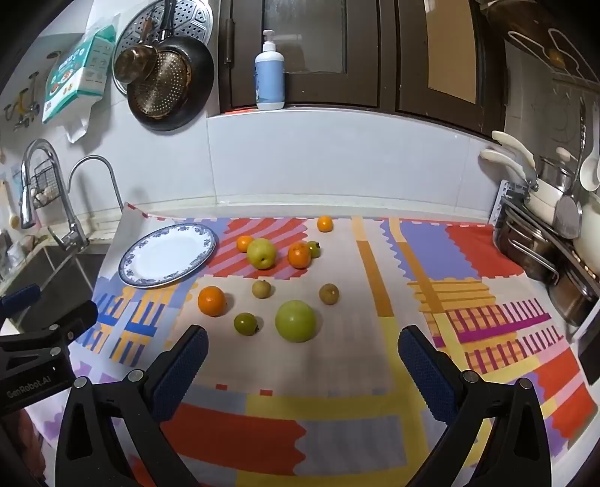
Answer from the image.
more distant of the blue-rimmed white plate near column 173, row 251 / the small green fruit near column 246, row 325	the blue-rimmed white plate
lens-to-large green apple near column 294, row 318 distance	9.9 in
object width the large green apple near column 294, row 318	1.9 in
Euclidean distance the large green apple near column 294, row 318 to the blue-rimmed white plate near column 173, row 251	12.4 in
